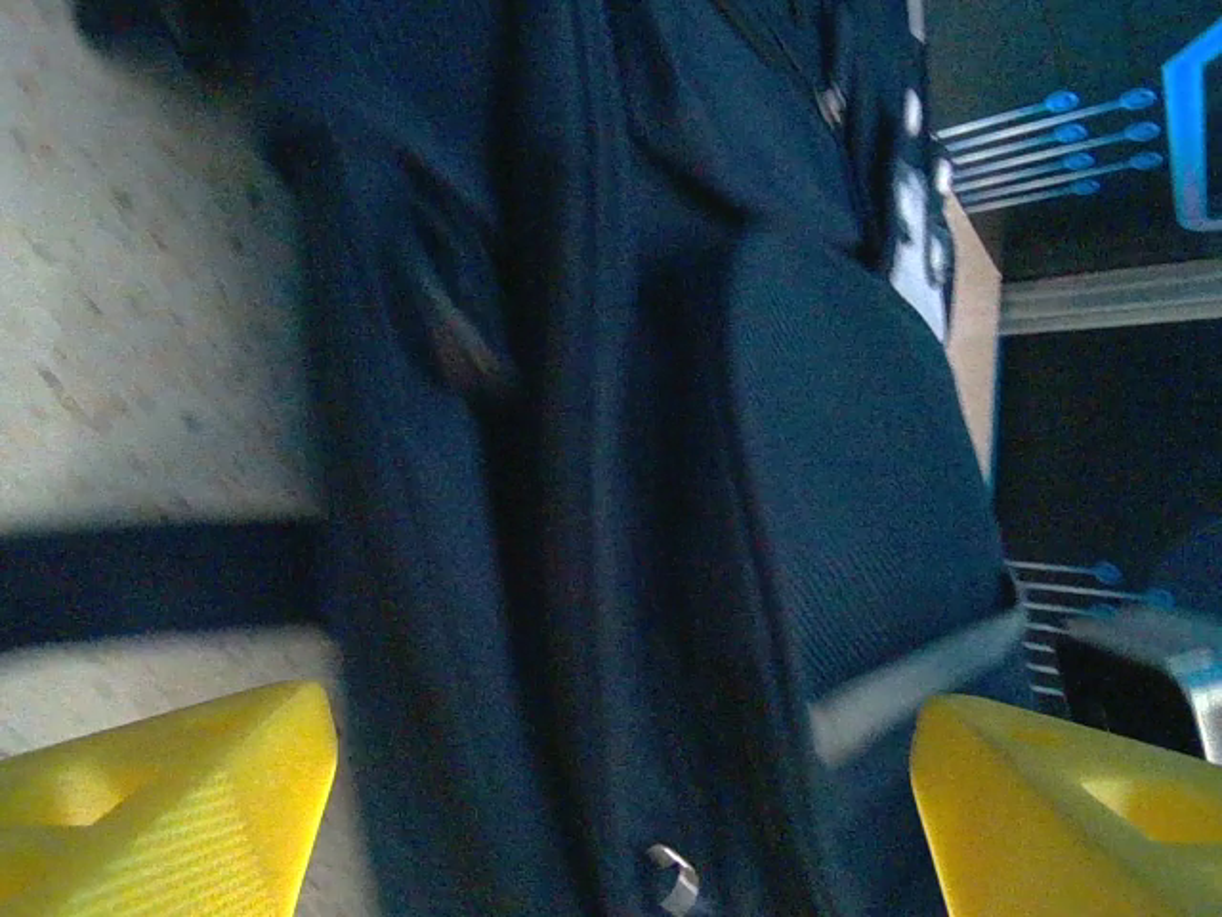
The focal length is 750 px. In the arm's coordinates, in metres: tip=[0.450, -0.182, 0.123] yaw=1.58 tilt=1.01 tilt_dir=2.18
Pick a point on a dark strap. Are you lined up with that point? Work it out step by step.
Dark strap: pixel (155, 583)
Where the gripper would land if lowered vertically: (224, 623)
Offset right in the image ≈ -0.014 m
Offset up in the image ≈ 0.010 m
Image right, in the arm's axes = (cos(yaw), sin(yaw)) = (cos(1.58), sin(1.58)) = (-0.009, 1.000)
Image up, in the arm's axes = (-sin(yaw), cos(yaw)) = (-1.000, -0.009)
Move = offset right × image right + offset up × image up = -0.014 × (-0.009, 1.000) + 0.010 × (-1.000, -0.009) = (-0.010, -0.014) m
Goal = tip + move = (0.450, -0.182) + (-0.010, -0.014) = (0.440, -0.196) m
Length of the move = √((-0.010)² + (-0.014)²) = 0.017 m
Lined up (within 0.02 m)? 0.017 < 0.02, so yes
